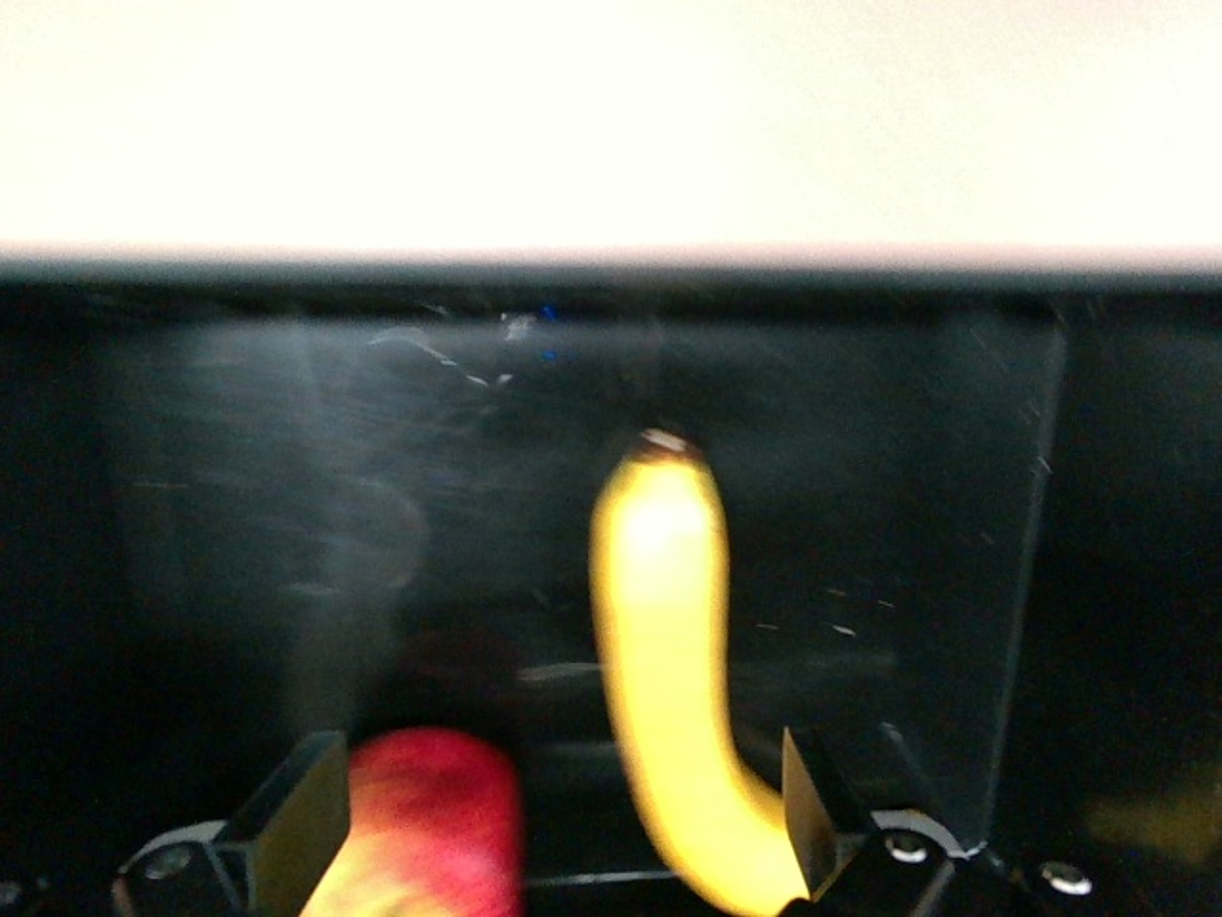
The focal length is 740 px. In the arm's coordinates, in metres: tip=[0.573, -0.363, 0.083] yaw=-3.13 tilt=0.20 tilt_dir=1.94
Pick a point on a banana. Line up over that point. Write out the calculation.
Banana: pixel (663, 650)
Spot straight below the gripper: (567, 576)
Error right in the picture ≈ 0.029 m
Error up in the picture ≈ -0.011 m
Picture right, in the arm's axes = (cos(yaw), sin(yaw)) = (cos(-3.13), sin(-3.13)) = (-1.000, -0.012)
Picture up, in the arm's axes = (-sin(yaw), cos(yaw)) = (0.012, -1.000)
Move = error right * picture right + error up * picture up = 0.029 * (-1.000, -0.012) + (-0.011) * (0.012, -1.000) = (-0.029, 0.011) m
Target = tip + move = (0.573, -0.363) + (-0.029, 0.011) = (0.544, -0.352) m
Distance to move = sqrt((-0.029)^2 + 0.011^2) = 0.031 m
Lined up before moving (within 0.02 m)? 0.031 >= 0.02, so no
